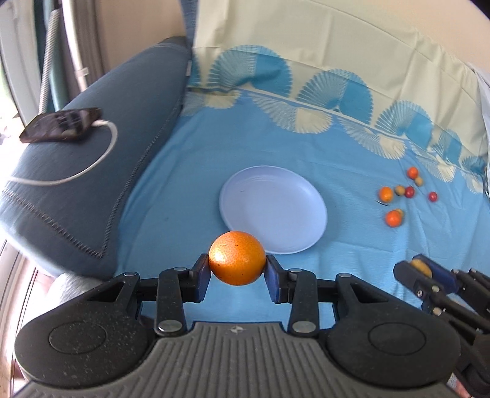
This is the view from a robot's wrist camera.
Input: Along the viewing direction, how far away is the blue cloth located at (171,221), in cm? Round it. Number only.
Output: 38
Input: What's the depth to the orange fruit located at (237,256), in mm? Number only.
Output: 125
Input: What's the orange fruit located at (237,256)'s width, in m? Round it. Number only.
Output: 0.03
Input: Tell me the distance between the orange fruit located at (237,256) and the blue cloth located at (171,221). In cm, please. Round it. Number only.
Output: 28
